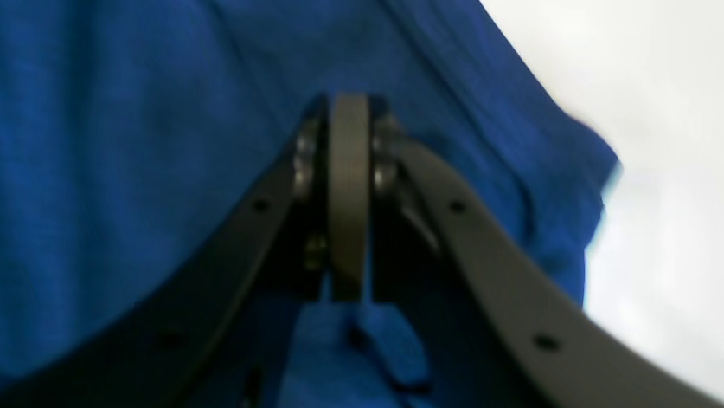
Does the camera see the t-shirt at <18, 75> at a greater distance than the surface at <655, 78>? Yes
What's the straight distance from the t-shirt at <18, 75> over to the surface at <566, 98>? Somewhere around 20.0 centimetres.
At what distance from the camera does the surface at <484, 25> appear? About 14.7 centimetres.
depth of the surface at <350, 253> That's 9.6 centimetres.
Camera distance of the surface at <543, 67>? The surface at <543, 67> sits about 14.9 centimetres away.
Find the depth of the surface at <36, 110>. Roughly 17.9 centimetres.
